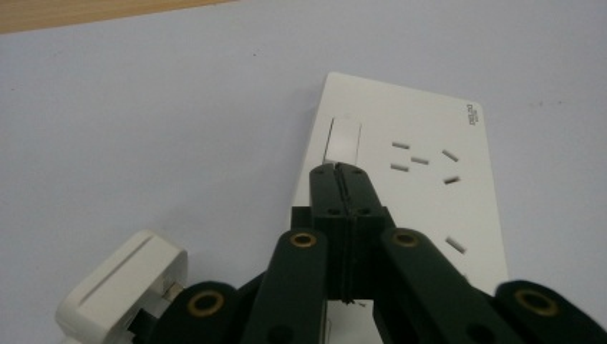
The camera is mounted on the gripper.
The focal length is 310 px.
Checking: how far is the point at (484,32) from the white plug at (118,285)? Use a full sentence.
A string stretched from the point at (484,32) to the white plug at (118,285) would measure 29.2 centimeters.
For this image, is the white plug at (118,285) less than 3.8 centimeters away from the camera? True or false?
false
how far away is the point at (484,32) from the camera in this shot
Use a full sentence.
The estimated depth of the point at (484,32) from the camera is 24.7 centimeters.
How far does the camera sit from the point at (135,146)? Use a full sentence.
Along the camera's viewing axis, the point at (135,146) is 16.2 centimeters out.
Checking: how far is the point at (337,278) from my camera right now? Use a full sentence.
The point at (337,278) has a depth from the camera of 7.8 centimeters.
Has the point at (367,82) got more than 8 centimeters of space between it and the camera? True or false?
true
